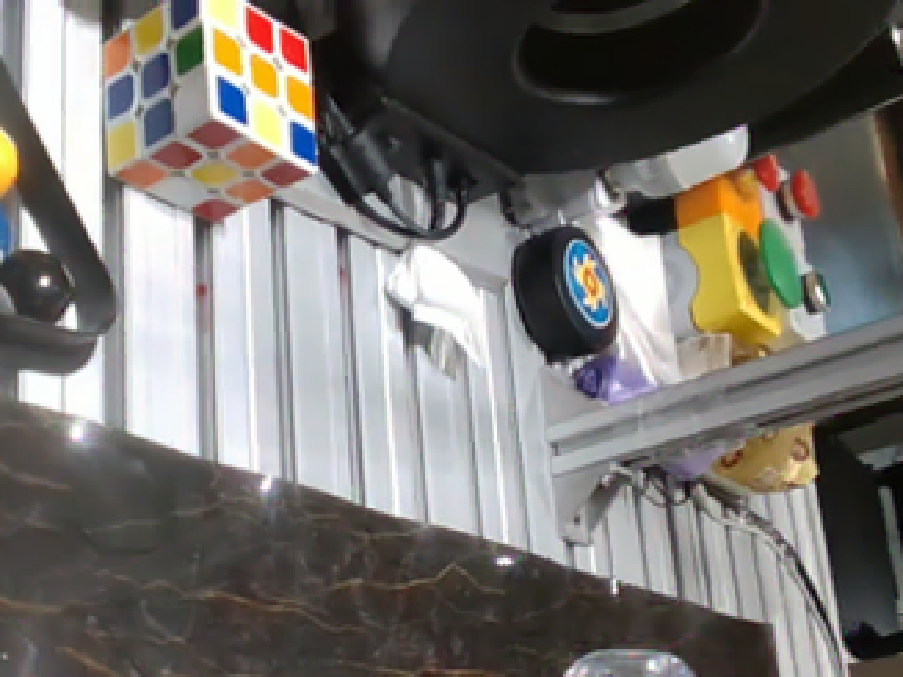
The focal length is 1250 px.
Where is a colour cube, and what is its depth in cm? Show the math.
Pixel: (211, 100)
Edge pixels: (106, 110), (316, 110)
Span in the image = 316 - 106 = 210 px
Actual span ~ 7.7 cm
Distance = focal length * actual span / span in the image = 1250 * 7.7 / 210 = 45.8 cm
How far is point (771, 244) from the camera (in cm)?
78.1
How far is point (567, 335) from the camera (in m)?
0.679
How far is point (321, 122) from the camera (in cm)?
53.9
